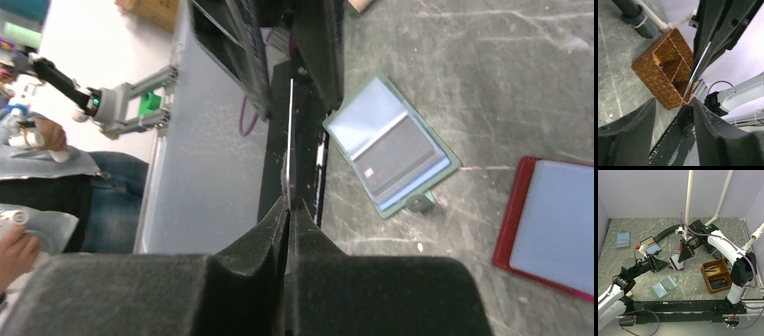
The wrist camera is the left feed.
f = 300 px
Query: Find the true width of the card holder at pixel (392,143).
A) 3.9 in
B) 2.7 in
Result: A)
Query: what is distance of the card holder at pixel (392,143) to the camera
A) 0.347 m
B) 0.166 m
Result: A)
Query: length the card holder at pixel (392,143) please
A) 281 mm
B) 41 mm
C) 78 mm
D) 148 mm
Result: D)
